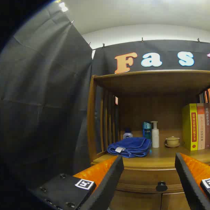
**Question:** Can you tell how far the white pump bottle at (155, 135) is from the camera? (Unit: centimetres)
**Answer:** approx. 60.4 cm

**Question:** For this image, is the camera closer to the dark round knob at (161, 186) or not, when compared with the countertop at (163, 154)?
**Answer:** yes

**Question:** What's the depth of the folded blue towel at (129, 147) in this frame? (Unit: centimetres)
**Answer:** approx. 46.6 cm

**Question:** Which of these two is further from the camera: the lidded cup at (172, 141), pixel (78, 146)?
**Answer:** pixel (78, 146)

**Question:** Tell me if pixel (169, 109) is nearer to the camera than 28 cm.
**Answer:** no

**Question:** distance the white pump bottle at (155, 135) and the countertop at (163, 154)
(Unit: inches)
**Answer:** approx. 7.4 in

